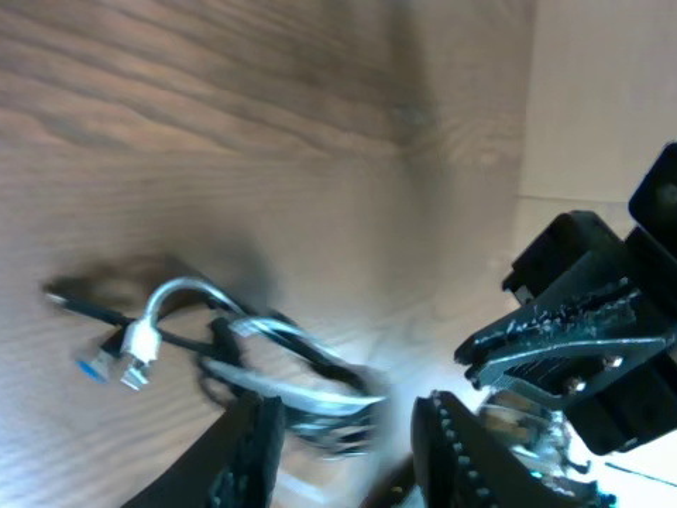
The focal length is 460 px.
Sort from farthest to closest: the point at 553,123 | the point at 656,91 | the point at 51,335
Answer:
the point at 553,123
the point at 656,91
the point at 51,335

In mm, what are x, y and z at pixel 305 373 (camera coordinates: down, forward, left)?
(98, 377, 27)

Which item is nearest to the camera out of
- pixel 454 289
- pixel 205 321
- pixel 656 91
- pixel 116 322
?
pixel 116 322

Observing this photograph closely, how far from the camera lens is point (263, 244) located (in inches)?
12.48

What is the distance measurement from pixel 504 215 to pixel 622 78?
11.80 inches

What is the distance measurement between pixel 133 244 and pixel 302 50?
0.603ft

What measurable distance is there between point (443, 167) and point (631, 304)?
0.414 meters

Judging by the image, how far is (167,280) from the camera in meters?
0.256

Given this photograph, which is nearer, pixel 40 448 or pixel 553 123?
pixel 40 448

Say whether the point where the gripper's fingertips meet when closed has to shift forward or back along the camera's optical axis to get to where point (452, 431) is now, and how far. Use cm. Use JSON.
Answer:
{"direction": "back", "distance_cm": 2.2}

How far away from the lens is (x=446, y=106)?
0.555 metres

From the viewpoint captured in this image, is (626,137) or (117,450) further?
(626,137)

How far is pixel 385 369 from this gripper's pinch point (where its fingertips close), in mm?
423

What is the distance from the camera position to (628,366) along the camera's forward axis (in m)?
0.184

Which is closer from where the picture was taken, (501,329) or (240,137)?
(501,329)

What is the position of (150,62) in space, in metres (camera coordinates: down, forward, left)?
(-0.096, 0.231, 0.095)

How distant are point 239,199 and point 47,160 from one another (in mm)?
114

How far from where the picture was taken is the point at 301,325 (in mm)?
366

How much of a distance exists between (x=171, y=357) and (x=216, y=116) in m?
0.143

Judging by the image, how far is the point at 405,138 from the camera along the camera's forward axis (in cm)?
47.4

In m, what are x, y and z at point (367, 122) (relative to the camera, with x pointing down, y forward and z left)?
(-0.118, 0.409, -0.026)

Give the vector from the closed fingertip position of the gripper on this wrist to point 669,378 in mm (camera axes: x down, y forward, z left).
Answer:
(18, 90, -136)

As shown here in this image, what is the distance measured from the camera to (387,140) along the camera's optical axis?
17.43 inches

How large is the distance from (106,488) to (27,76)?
20.4 cm

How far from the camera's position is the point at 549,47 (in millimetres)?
818

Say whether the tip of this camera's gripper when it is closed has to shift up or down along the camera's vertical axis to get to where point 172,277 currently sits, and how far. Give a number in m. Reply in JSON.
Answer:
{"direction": "up", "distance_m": 0.021}

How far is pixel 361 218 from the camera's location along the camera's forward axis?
42.3 cm
